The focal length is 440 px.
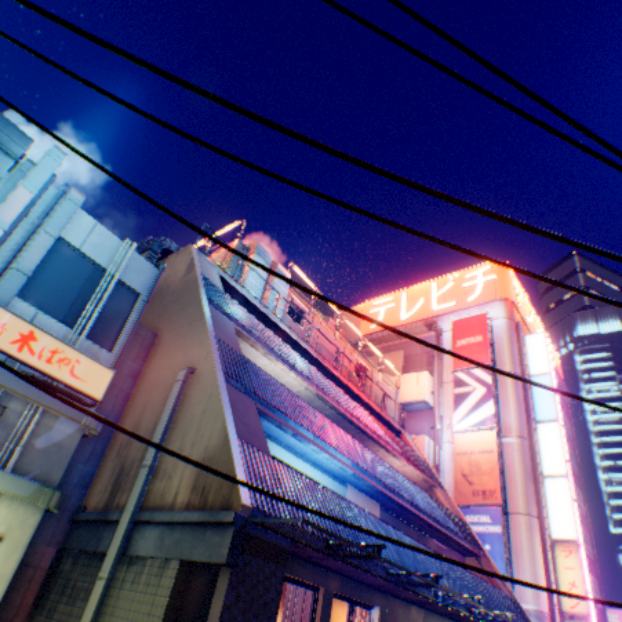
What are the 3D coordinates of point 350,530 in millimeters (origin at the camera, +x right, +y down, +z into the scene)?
(923, 5133, 10072)

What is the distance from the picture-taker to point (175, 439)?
9458 mm

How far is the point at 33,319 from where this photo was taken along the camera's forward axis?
26.8ft

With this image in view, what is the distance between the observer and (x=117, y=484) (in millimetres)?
9803

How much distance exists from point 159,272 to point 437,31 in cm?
862

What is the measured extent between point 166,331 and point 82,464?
4.21m

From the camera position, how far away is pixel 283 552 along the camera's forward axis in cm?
774

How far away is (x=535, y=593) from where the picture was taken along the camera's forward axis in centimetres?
2146

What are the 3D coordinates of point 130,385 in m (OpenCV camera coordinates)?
(-5.01, 2.09, 12.07)

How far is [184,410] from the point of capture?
391 inches

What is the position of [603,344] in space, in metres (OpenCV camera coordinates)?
(52.51, 6.19, 79.81)

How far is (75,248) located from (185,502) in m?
5.65

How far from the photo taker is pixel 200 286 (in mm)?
13601

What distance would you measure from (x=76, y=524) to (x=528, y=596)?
22.0m

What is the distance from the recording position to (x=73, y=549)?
9361mm

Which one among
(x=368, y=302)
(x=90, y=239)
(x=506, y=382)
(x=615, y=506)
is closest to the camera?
(x=90, y=239)

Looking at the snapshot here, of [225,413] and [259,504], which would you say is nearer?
[259,504]

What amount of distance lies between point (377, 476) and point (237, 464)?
26.9 feet

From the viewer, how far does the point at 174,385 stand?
1035 centimetres

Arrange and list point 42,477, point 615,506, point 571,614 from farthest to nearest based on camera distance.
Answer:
point 615,506, point 571,614, point 42,477

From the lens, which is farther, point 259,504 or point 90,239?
point 90,239

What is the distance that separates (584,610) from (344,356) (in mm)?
17084

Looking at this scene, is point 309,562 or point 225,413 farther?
point 309,562
